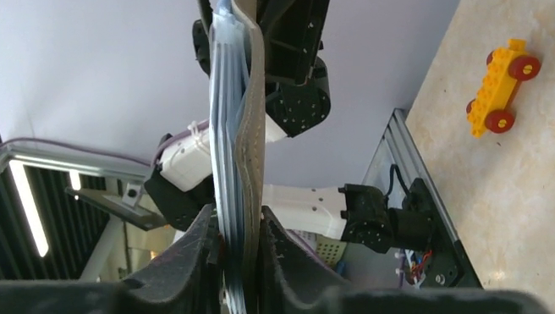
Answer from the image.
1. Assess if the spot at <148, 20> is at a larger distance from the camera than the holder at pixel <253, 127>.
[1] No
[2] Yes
[2] Yes
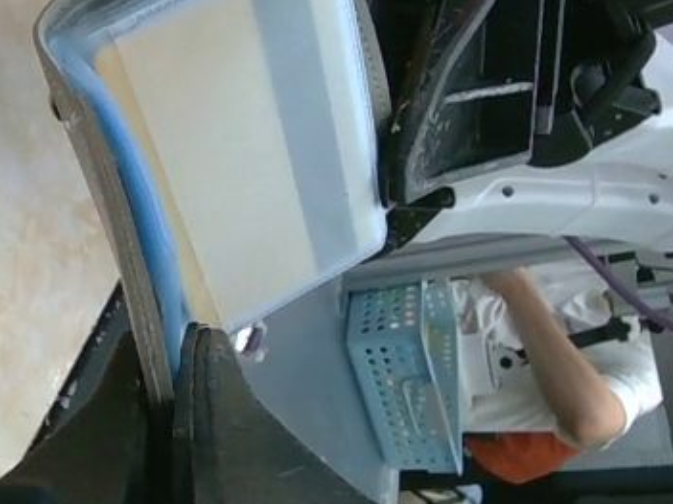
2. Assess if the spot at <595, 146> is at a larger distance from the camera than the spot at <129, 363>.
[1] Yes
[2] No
[1] Yes
